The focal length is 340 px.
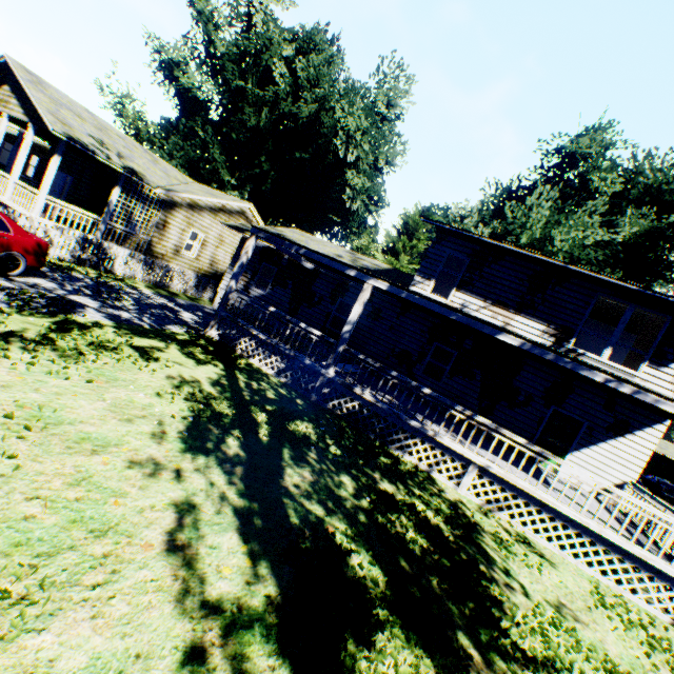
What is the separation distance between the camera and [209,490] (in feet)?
15.6

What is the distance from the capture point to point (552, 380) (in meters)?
12.8

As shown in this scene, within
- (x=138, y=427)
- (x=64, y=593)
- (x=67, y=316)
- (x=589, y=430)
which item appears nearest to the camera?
(x=64, y=593)

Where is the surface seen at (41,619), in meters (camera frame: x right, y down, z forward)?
(-2.24, 2.15, 2.56)

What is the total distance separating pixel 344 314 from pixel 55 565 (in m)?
14.3

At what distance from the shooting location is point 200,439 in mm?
5867

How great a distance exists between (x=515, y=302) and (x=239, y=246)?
1430cm

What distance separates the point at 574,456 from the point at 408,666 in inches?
471

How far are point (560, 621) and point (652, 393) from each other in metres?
5.38

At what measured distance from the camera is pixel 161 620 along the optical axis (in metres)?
2.92

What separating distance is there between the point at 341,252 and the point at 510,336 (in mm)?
13411

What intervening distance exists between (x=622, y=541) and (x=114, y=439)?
10630 millimetres

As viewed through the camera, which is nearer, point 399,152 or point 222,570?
point 222,570

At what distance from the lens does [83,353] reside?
6.79 m

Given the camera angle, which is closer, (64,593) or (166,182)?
(64,593)

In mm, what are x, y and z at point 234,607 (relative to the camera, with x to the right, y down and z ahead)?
(-1013, 2666, 3326)

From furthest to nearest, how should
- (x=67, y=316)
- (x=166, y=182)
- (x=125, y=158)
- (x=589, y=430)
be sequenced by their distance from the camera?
(x=166, y=182) → (x=125, y=158) → (x=589, y=430) → (x=67, y=316)

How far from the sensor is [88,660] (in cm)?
246

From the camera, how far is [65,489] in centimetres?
372

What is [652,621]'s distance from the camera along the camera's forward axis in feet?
22.6

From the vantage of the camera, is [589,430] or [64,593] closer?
[64,593]

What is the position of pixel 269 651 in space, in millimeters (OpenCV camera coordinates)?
(-622, 2877, 3084)

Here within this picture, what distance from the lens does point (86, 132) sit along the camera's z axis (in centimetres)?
1503
